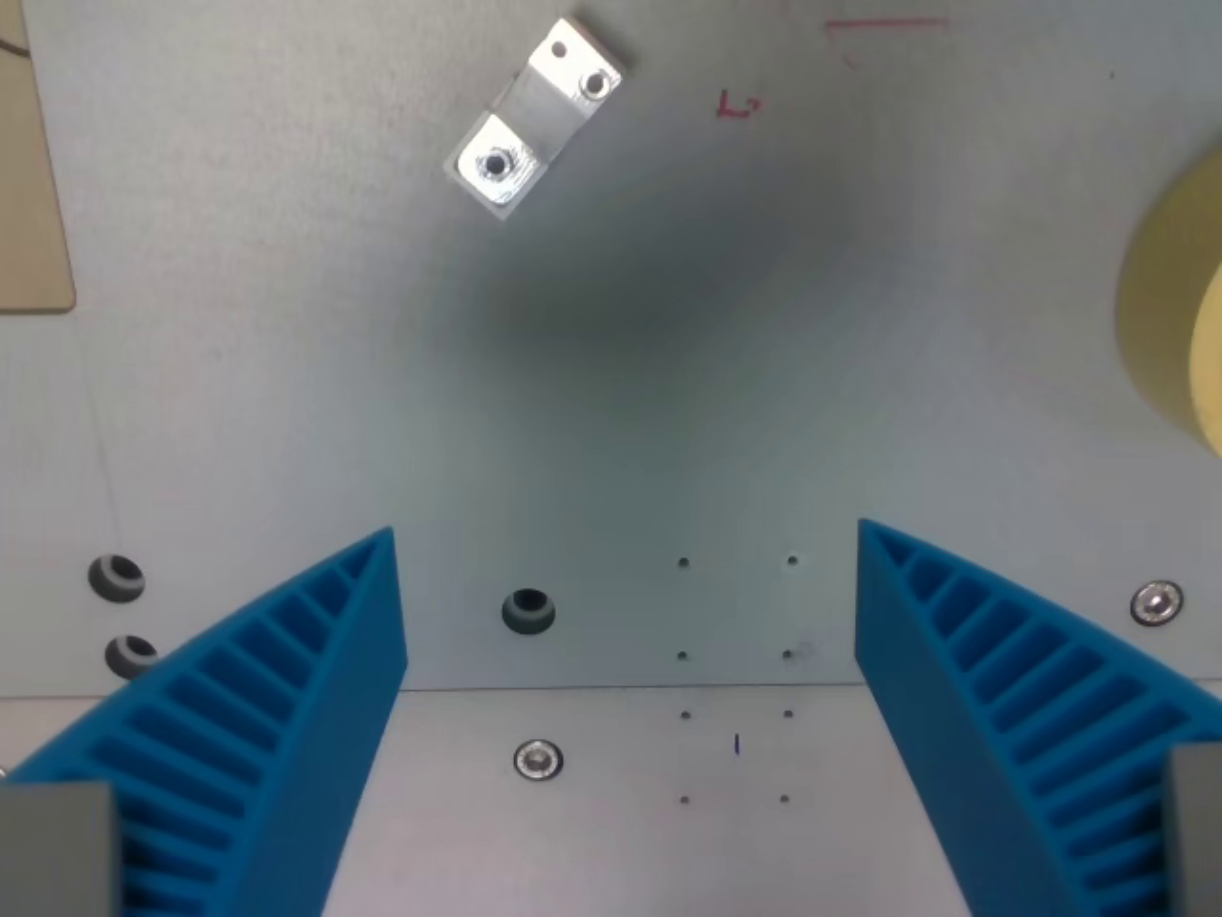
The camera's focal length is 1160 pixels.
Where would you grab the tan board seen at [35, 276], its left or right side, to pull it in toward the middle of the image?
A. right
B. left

A

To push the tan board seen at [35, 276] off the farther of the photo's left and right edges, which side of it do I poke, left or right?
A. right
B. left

B

